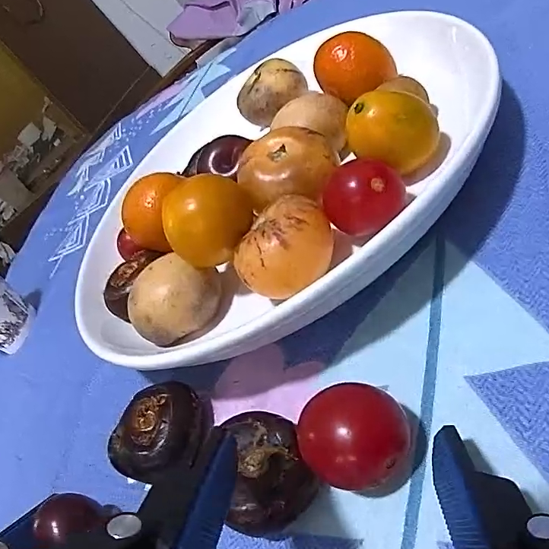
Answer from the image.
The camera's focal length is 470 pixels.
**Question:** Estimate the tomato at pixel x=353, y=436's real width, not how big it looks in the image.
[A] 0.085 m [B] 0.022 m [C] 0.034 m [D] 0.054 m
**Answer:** [C]

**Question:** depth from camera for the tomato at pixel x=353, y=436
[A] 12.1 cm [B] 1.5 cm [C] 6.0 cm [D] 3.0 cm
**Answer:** [A]

